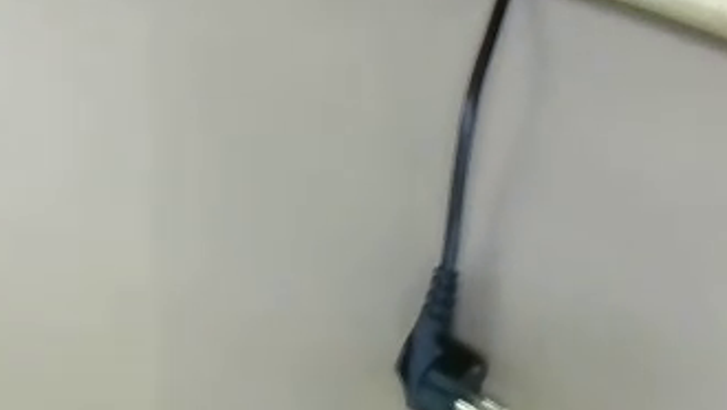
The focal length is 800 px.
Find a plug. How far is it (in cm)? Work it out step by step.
Pixel: (443, 373)
Opposite edges: (397, 370), (467, 344)
Apparent size = √((467 − 397)² + (370 − 344)²) = 75 px
Real size ≈ 3.4 cm
Depth = focal length × real size / apparent size = 800 × 3.4 / 75 = 36.3 cm
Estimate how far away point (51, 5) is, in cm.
41.7
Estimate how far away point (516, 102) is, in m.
0.359
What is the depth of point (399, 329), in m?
0.377
